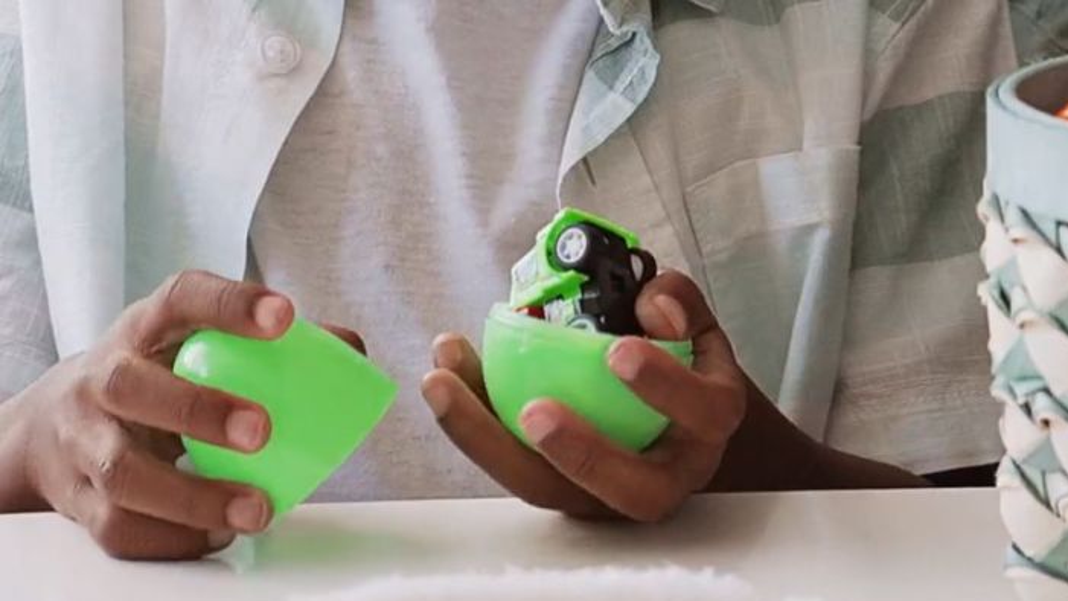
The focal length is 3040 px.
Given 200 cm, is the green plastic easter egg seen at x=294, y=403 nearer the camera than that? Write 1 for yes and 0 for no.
1

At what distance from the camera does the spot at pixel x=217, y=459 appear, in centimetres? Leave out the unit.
89.9

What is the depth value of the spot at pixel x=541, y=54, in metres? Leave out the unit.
1.196

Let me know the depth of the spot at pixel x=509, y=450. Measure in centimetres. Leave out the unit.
93.6

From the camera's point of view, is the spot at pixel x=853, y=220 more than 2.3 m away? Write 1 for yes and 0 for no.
0

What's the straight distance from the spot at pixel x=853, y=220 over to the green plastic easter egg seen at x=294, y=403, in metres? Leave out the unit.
0.386

